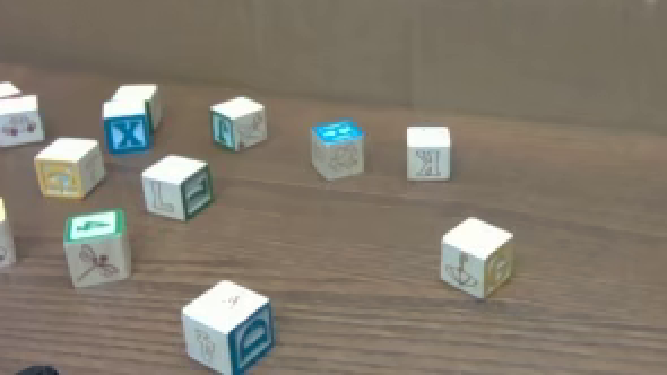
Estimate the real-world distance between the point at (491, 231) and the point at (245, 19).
about 35.8 cm
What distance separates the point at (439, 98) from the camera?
about 63.8 cm
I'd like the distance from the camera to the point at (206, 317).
about 36.3 cm
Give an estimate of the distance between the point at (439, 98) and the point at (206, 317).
about 34.4 cm
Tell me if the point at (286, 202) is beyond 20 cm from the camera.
yes
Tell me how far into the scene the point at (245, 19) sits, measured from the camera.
about 67.3 cm
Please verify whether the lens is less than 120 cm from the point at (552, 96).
yes
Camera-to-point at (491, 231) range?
about 40.9 cm
